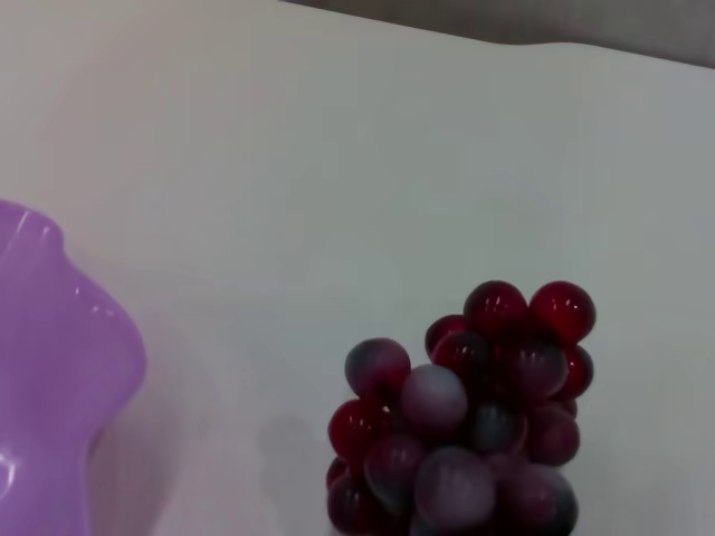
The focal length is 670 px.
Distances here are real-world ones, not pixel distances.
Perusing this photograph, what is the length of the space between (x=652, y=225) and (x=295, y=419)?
203 millimetres

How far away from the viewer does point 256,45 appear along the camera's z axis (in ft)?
1.468

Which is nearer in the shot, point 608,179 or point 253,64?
point 608,179

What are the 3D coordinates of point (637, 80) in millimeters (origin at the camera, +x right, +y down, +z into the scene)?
(174, -121, 436)

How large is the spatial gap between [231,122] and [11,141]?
113 mm

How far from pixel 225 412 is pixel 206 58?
0.266 metres

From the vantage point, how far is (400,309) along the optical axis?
0.286 metres

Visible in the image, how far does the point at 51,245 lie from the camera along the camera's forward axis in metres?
0.226

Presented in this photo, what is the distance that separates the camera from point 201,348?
0.877 feet

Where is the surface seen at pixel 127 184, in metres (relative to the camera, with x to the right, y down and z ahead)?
(-0.117, -0.042, 0.337)

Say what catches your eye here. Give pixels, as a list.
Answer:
- plate (56, 369)
- grape (464, 430)

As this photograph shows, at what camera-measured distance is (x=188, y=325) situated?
27.5 cm

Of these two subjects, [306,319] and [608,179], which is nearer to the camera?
[306,319]

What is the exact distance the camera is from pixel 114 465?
0.234 meters

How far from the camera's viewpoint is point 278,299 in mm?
287

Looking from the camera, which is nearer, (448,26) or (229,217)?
(229,217)

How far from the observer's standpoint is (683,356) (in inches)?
10.93

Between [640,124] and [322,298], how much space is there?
232 millimetres
